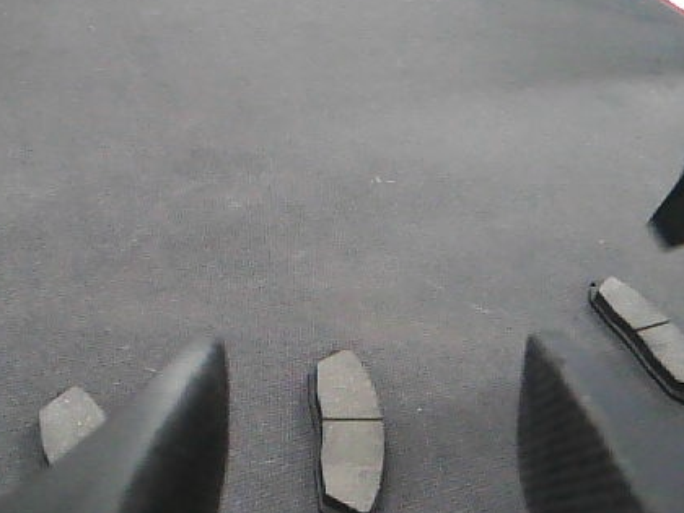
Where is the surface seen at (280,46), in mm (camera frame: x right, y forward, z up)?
(-61, 788, 209)

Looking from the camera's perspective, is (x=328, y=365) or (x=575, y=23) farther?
(x=575, y=23)

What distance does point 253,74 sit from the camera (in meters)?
0.735

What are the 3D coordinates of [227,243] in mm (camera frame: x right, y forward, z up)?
(-77, 542, 9)

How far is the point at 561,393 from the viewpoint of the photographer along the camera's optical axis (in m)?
0.105

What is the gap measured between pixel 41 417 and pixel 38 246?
0.468ft

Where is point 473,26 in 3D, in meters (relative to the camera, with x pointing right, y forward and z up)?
(0.153, 0.914, 0.268)

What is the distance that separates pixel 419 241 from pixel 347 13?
40.4 cm

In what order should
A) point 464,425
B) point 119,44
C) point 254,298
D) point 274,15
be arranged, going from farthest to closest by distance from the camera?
point 274,15, point 119,44, point 254,298, point 464,425

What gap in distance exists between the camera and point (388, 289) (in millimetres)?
533

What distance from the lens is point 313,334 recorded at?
49.1cm

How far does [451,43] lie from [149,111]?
371 mm

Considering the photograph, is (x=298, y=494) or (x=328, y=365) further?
(x=328, y=365)

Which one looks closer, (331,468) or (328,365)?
(331,468)

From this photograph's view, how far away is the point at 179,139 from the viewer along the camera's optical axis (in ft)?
2.063

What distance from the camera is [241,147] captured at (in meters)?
0.634

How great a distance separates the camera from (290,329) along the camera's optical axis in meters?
0.491

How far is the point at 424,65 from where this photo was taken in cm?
81.0

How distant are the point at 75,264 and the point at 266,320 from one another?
122 mm

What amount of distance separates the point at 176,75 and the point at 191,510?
644 mm

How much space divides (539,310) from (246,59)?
1.247ft

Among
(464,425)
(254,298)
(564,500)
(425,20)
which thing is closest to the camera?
(564,500)

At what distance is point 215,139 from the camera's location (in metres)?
0.637
